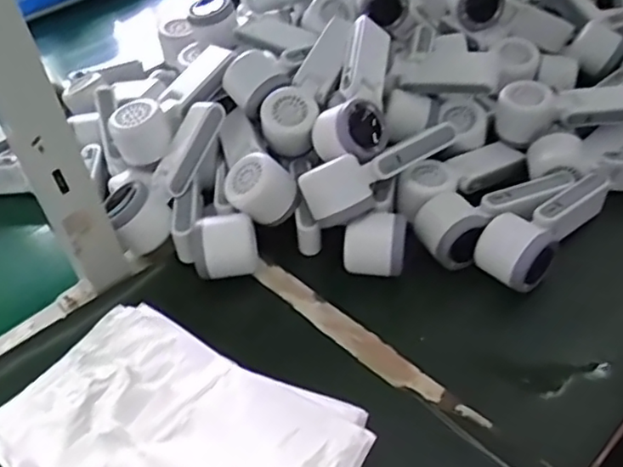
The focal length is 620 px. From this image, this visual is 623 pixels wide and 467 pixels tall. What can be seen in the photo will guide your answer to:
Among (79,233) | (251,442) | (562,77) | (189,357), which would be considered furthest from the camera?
(562,77)

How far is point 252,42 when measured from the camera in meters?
0.734

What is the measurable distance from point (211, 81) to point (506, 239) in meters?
0.340

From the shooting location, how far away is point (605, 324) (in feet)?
1.843

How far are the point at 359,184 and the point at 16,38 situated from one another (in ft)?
0.995

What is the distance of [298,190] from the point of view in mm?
578

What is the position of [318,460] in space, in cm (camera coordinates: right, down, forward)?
(0.5, 15.2, 41.8)

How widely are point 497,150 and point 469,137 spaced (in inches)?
1.53

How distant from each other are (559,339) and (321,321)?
204 mm

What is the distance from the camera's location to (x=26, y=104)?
0.459m

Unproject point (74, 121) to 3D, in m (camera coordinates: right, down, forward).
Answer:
(-0.281, -0.133, 0.739)

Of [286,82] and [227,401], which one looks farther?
[286,82]

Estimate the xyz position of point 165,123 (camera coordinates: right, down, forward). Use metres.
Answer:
(-0.150, -0.113, 0.638)

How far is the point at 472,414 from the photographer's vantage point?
19.21 inches

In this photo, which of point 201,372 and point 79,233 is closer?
point 201,372

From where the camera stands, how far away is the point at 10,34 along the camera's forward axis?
430 mm

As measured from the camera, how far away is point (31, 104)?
18.10 inches

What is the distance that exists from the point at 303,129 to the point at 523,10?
0.298 metres

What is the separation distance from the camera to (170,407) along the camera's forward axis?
1.461 feet

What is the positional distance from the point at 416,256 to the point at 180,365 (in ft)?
0.809

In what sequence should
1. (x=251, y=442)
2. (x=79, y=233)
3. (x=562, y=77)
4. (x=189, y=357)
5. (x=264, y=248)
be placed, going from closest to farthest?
(x=251, y=442) → (x=189, y=357) → (x=79, y=233) → (x=264, y=248) → (x=562, y=77)

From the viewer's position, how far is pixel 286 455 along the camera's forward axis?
1.376 feet

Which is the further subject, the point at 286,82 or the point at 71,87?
the point at 71,87
